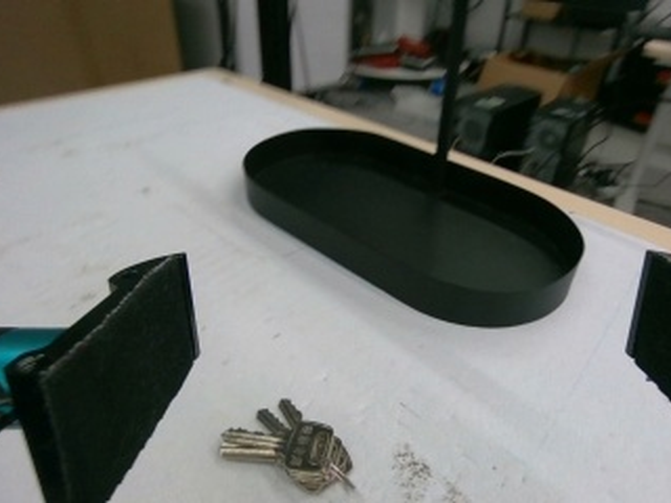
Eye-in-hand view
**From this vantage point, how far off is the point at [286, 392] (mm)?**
240 mm

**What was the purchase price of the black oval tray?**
The photo cannot show its price.

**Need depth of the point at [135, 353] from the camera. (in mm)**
74 mm

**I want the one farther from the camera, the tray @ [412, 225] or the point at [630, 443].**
The tray @ [412, 225]

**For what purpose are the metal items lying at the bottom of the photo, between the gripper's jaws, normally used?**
Opening locks.

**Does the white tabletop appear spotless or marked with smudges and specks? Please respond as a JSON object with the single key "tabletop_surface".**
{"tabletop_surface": "marked with smudges and specks"}

